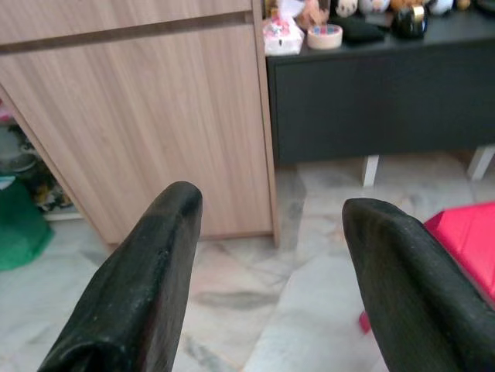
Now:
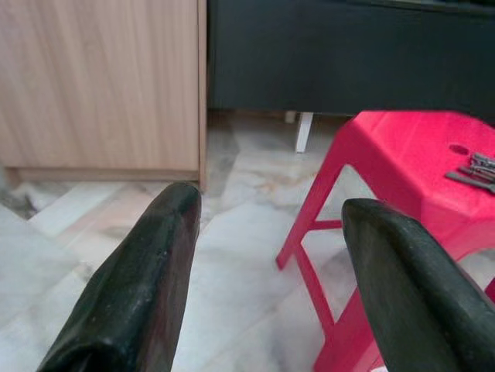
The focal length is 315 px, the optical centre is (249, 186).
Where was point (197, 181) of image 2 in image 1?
[271, 237]
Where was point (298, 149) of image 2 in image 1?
[366, 183]
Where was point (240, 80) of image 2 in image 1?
[304, 139]
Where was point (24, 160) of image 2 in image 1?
[121, 237]
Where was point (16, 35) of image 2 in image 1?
[109, 151]
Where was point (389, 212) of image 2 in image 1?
on the gripper
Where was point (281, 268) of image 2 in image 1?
[365, 331]
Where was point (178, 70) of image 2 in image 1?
[247, 156]
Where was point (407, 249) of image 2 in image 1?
on the gripper
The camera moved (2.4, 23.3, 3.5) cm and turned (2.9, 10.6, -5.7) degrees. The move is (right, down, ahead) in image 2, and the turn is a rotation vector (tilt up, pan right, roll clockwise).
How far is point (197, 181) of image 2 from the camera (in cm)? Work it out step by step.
Match in image 1: (271, 237)
Lens distortion: small
With the camera's turn undone = (271, 237) rotated by (-2.9, -10.6, 5.7) degrees = (206, 253)
Parallax in y = 253 - 181 = 72 px
Pixels from centre = 253 - 186 = 67 px
Depth = (focal length × move down - pixels from centre × move ahead) / parallax = (315 × 23.3 - 67 × 3.5) / 72 = (7339.5 - 234.5) / 72 = 7105 / 72 = 98.7 cm
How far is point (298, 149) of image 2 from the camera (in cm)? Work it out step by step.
Match in image 1: (366, 183)
Lens distortion: small
With the camera's turn undone = (366, 183) rotated by (-2.9, -10.6, 5.7) degrees = (302, 207)
Parallax in y = 207 - 149 = 58 px
Pixels from centre = 207 - 186 = 21 px
Depth = (focal length × move down - pixels from centre × move ahead) / parallax = (315 × 23.3 - 21 × 3.5) / 58 = (7339.5 - 73.5) / 58 = 7266 / 58 = 125.3 cm
